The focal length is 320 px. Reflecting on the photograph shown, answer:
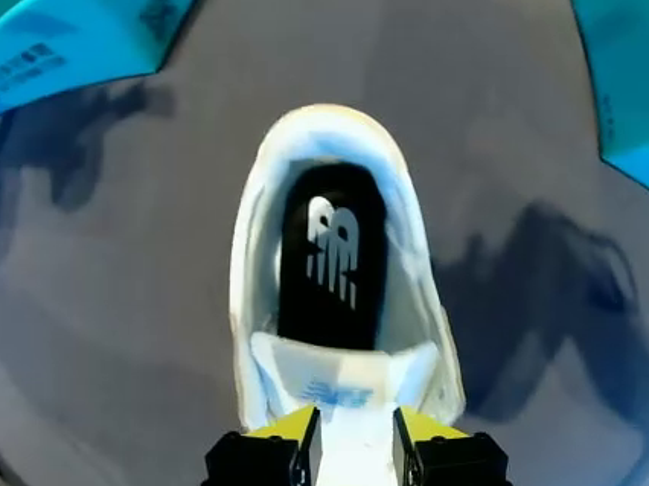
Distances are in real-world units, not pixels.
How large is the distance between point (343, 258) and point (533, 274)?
16.1cm

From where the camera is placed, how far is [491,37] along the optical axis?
224mm

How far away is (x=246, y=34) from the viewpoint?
225 mm

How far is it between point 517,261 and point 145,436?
34.6 cm

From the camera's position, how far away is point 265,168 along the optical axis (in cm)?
12.3

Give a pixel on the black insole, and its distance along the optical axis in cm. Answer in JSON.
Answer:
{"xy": [329, 258], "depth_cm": 17.4}

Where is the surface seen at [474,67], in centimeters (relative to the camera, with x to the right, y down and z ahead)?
(12.0, -15.5, 22.2)

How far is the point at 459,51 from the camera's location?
22.3cm

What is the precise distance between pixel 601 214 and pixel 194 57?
386 mm

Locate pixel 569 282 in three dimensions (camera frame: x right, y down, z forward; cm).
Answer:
(20.7, 2.7, 21.4)

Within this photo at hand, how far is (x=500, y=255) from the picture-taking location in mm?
216

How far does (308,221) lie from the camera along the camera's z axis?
6.87 inches

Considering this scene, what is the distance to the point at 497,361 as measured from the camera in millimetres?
212

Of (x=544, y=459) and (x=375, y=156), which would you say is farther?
(x=544, y=459)

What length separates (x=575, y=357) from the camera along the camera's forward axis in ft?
0.69

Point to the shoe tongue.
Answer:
(352, 480)

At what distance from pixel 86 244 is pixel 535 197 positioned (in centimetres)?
37.4

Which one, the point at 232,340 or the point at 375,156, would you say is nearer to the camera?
the point at 375,156
